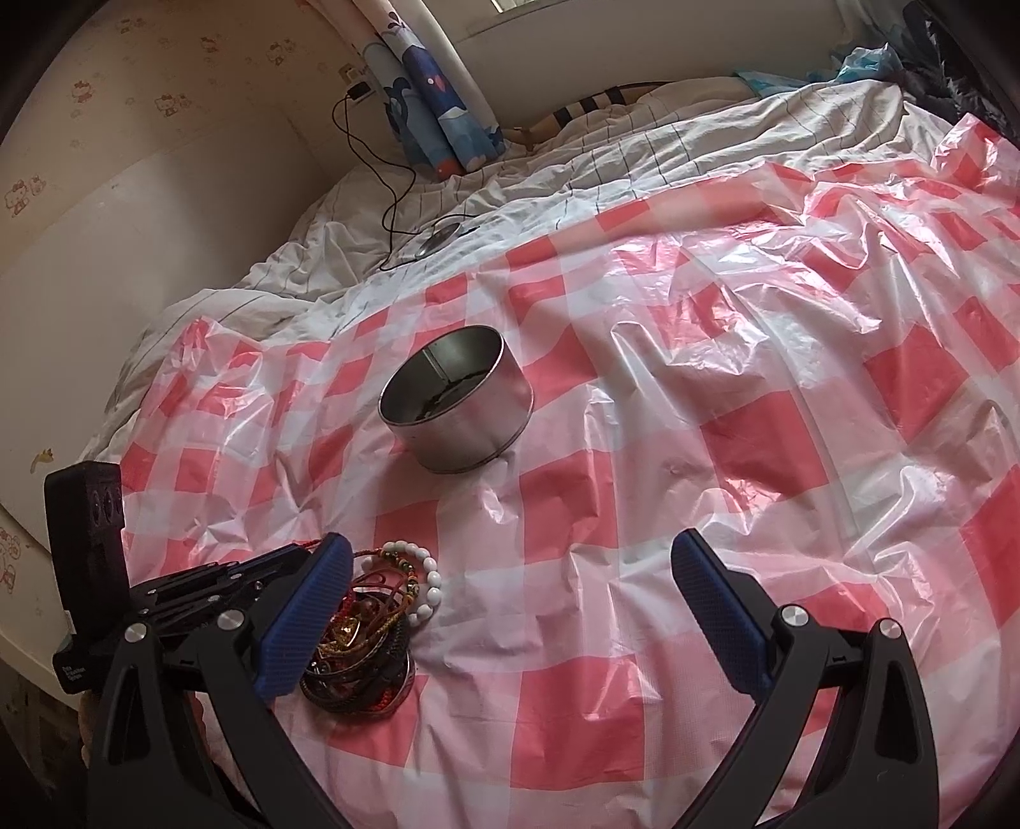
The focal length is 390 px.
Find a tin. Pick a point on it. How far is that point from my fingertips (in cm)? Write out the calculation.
Where the fingertips would meet: pixel (515, 536), depth: about 12.9 cm
Tin: pixel (456, 412), depth: about 22.4 cm
Forward = object depth - fingertip depth = 22.4 - 12.9 = 9.5 cm
Right of the fingertips: about -3.3 cm
Down from the fingertips: about -4.5 cm
Distance = sqrt(forward^2 + right^2 + down^2) = sqrt(9.5^2 + (-3.3)^2 + (-4.5)^2) = 11.0 cm
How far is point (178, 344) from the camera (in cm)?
39.3
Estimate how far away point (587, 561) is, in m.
0.166
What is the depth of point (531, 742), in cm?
11.6
